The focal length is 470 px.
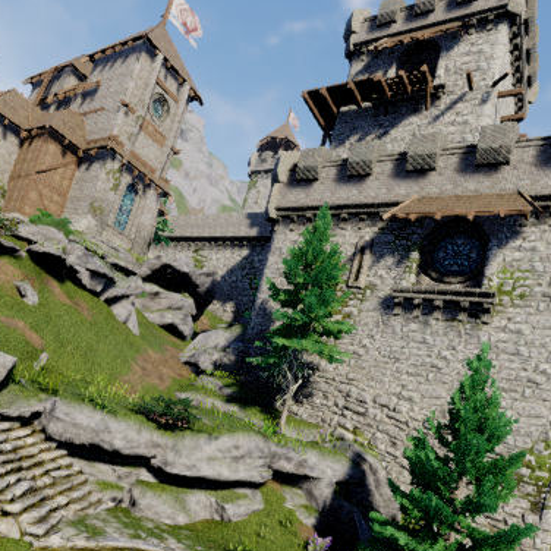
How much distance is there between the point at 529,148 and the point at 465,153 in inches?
98.7

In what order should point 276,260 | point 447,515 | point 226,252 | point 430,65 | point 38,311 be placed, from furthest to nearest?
point 226,252, point 430,65, point 276,260, point 38,311, point 447,515

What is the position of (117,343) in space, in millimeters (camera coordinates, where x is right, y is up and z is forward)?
(-7693, -3341, 21625)

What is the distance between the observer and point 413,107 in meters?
33.5

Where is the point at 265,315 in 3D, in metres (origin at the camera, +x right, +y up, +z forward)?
(-0.68, -2.36, 25.95)

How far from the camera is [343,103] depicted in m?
36.2

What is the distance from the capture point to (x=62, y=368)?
16699 millimetres

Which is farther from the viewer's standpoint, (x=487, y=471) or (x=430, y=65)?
(x=430, y=65)

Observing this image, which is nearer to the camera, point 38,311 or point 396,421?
point 38,311

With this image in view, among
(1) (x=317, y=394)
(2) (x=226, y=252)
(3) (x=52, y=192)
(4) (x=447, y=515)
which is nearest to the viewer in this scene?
(4) (x=447, y=515)

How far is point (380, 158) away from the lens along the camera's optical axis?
26058 mm

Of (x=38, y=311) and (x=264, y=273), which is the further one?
(x=264, y=273)

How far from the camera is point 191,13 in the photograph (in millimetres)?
44522

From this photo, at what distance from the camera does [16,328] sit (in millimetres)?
15731

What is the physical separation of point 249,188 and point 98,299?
59095 millimetres

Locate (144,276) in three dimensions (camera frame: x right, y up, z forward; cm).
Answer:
(-940, -17, 3236)

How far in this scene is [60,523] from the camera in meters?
9.73

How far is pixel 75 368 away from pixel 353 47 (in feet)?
103

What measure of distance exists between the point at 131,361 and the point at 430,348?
13515mm

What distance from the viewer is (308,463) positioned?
15.1 m

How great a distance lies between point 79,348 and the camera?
18495 mm

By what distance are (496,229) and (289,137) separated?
208 ft

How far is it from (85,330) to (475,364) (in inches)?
606
